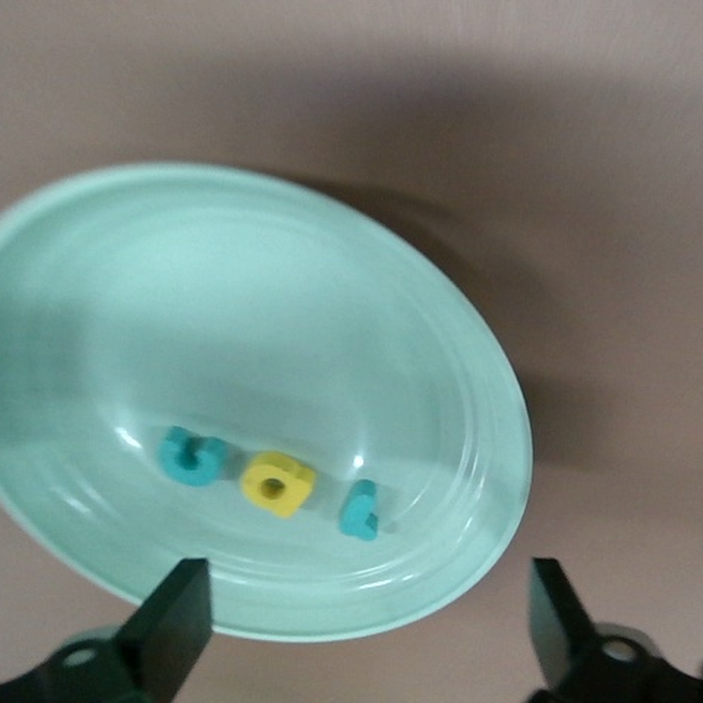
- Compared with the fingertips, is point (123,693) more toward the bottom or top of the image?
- Bottom
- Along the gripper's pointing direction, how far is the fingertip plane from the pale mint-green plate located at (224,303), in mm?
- 31 millimeters
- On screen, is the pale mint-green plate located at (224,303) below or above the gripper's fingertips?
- Above
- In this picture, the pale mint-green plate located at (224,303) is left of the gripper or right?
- Left
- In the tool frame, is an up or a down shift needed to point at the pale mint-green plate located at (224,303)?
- Up
